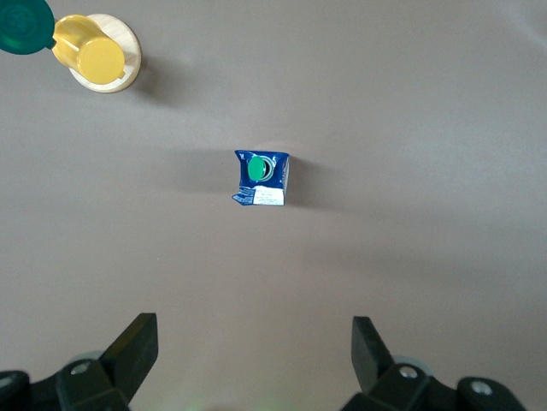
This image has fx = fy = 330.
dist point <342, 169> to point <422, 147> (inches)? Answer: roughly 6.0 in
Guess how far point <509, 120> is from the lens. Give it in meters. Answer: roughly 0.598 m
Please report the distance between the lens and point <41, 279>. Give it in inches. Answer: roughly 26.2 in
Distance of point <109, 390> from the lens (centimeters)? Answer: roughly 8.9 cm
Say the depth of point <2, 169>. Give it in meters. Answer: roughly 0.630 m
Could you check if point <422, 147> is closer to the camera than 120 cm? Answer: yes
